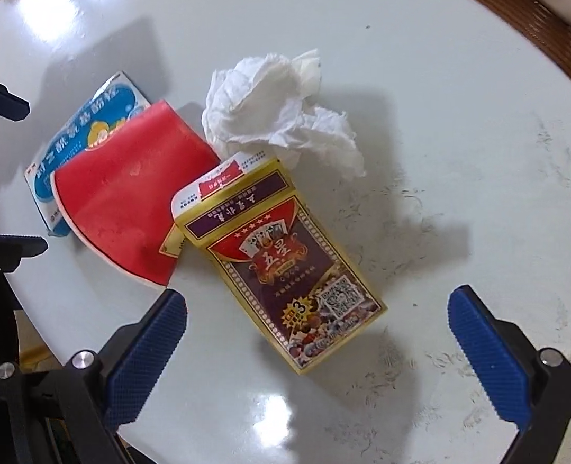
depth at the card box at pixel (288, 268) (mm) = 166
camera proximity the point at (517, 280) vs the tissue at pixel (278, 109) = tissue at pixel (278, 109)
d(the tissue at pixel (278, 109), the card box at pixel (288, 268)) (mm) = 78
